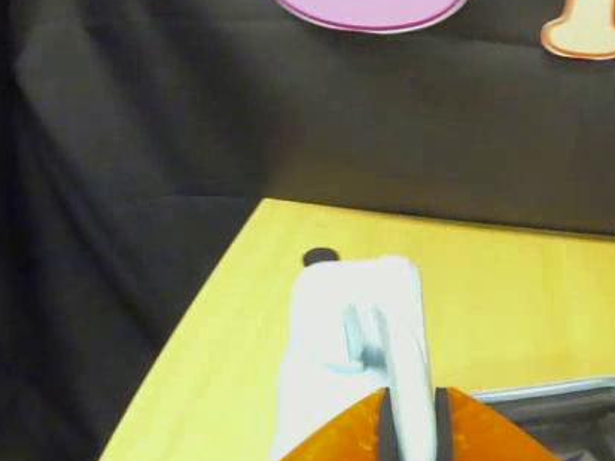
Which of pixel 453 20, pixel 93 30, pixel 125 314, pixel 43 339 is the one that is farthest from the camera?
pixel 125 314

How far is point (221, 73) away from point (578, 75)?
0.48 metres

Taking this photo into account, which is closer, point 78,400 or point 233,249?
point 233,249

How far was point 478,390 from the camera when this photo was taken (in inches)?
18.39

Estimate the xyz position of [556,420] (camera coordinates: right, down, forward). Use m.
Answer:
(0.224, 0.214, 0.378)

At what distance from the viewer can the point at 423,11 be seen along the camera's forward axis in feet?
1.58

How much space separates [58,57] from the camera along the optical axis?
66.7 centimetres

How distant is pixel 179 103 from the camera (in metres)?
0.70

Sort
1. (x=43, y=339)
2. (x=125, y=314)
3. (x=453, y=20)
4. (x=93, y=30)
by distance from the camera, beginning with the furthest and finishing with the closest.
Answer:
(x=125, y=314)
(x=43, y=339)
(x=93, y=30)
(x=453, y=20)

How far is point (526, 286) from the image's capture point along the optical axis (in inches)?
22.94

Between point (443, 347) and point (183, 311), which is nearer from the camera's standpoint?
point (443, 347)

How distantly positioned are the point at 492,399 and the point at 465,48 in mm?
445

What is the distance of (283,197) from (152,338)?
1.822ft

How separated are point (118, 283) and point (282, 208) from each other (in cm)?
43.5

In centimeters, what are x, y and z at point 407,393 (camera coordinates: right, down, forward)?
(2.6, 5.2, 12.5)

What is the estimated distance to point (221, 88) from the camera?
65.9 centimetres

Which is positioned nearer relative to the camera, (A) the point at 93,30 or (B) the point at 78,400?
(A) the point at 93,30

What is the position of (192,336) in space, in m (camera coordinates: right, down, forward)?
(-0.148, 0.149, 0.574)

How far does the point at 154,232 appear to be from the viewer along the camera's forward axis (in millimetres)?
893

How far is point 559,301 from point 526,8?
42.5cm

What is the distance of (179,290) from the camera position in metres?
1.00

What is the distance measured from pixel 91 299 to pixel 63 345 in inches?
4.95

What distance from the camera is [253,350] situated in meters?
0.55
